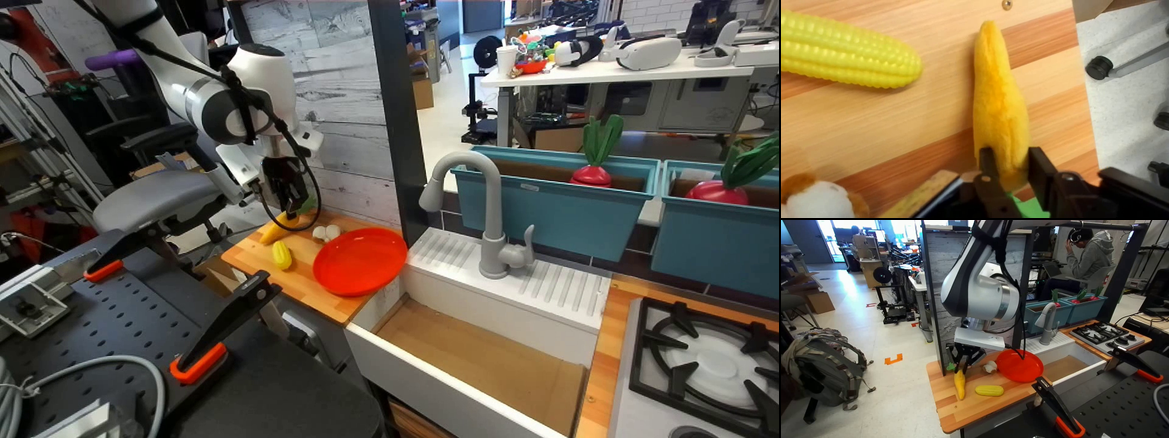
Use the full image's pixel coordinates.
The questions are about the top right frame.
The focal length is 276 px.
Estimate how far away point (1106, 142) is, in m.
0.934
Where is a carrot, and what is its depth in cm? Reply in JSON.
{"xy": [1000, 102], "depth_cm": 16.2}
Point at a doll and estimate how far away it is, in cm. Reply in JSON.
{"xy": [821, 207], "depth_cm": 15.3}
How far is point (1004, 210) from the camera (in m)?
0.096
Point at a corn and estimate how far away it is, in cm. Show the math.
Location: (828, 49)
Edge pixels: (823, 78), (835, 21)
Size in the image = sqrt((835 - 823)^2 + (78 - 21)^2) = 58 px
Actual size ≈ 3.1 cm
Distance = focal length * actual size / size in the image = 276 * 3.1 / 58 = 14.8 cm
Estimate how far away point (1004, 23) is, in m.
0.193
